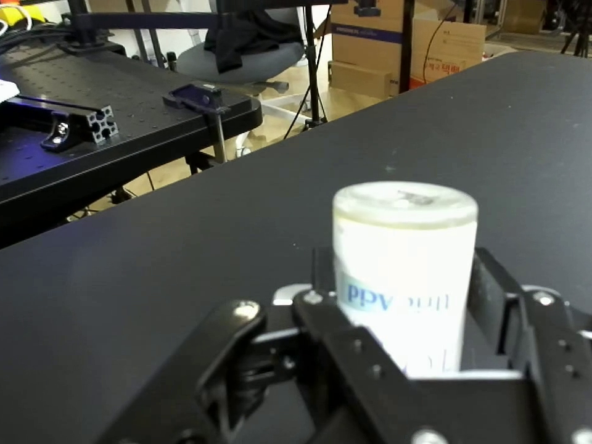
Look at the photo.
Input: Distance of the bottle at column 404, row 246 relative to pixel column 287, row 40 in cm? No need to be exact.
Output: 208 cm
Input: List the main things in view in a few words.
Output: White container, black gripper, dark tables, chair, cardboard boxes
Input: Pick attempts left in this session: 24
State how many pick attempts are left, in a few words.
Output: 24 pick attempts
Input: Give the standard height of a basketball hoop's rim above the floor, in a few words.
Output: 10 feet (about 3.05 m)
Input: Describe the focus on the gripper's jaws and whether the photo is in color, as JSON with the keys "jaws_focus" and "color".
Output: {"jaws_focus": "blurry", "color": true}
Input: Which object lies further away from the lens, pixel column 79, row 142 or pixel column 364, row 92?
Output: pixel column 364, row 92
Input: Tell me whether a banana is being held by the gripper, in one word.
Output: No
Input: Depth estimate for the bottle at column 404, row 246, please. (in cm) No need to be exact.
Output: 13 cm
